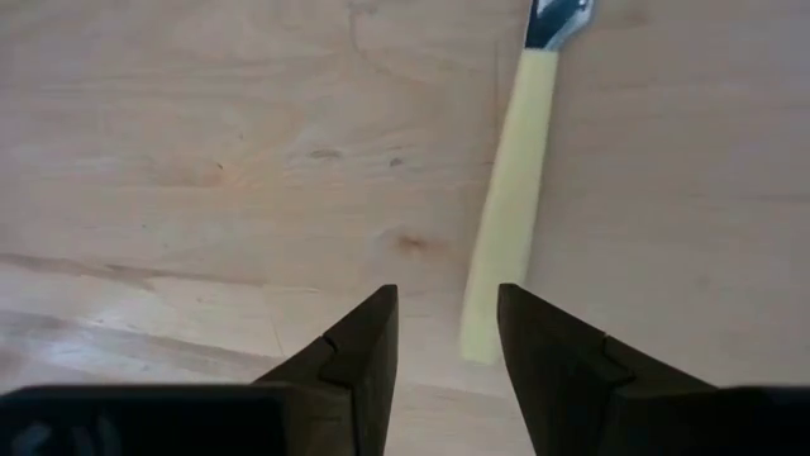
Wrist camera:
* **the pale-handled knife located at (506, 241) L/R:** Right.
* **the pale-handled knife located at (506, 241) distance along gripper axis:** 4 cm.
